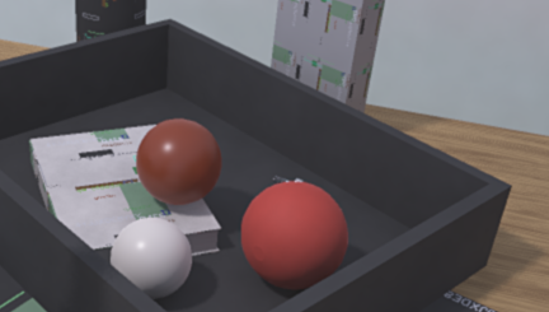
What's the extra depth of the spot at pixel (348,8) beyond the spot at pixel (6,282)? Reply in plain English.
15.7 cm farther.
If I'm looking through this camera, how far away is the spot at pixel (83,64)? Reply in plain English.
75.0 cm.
Is the spot at pixel (118,28) set back farther from the camera than the spot at pixel (311,200)?
Yes
How far away does the spot at pixel (45,103) sit from the point where this was shot? Reply in plain English.
The depth is 73.6 cm.
Work out how far the spot at pixel (533,31) is from the camera's viewpoint. Reply in plain English.
Its depth is about 97.4 cm.
Determine the distance from the spot at pixel (83,64) to the spot at pixel (118,28). Reply in plain English.
Around 6.7 cm, point to point.
